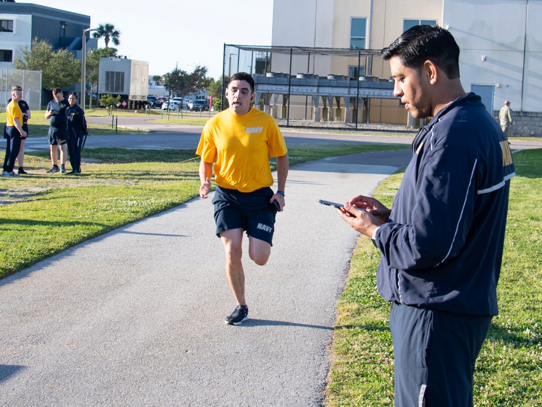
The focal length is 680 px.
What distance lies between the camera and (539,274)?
7.10 metres

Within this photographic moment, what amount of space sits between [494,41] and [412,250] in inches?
1596

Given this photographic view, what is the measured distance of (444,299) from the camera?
233cm

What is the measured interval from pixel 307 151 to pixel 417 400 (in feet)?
70.0

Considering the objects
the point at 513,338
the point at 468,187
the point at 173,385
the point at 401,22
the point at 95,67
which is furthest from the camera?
the point at 95,67

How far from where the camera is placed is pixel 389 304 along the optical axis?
19.9 feet

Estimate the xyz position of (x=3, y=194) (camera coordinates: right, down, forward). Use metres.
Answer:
(-4.83, -0.16, 12.33)

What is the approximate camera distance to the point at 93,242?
831 cm

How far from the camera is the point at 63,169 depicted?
1557 cm

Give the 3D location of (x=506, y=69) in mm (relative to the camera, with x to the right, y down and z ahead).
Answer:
(13721, -7813, 39521)

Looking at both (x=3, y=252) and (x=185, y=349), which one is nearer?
(x=185, y=349)

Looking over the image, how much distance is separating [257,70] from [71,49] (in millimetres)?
36267

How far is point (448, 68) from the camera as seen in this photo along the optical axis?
2.42 meters

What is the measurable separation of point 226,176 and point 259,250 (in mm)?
664

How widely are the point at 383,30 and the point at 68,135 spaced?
34844mm

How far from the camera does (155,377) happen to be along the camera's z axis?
437 cm

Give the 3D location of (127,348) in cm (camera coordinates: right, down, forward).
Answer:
(-103, 104, 488)

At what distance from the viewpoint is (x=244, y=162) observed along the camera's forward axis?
217 inches

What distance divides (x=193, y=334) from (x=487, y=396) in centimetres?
222

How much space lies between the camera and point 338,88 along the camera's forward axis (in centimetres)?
3869

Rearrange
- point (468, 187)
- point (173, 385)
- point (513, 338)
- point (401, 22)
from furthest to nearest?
1. point (401, 22)
2. point (513, 338)
3. point (173, 385)
4. point (468, 187)

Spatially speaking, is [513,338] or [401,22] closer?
[513,338]
